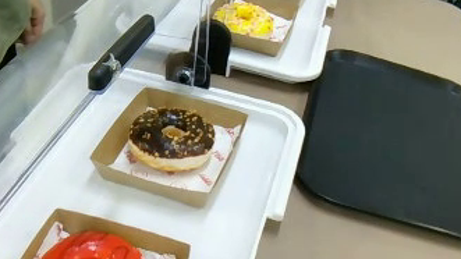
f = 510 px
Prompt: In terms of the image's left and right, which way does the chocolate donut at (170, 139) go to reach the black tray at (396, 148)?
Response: right

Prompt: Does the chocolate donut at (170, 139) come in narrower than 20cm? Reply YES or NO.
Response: YES

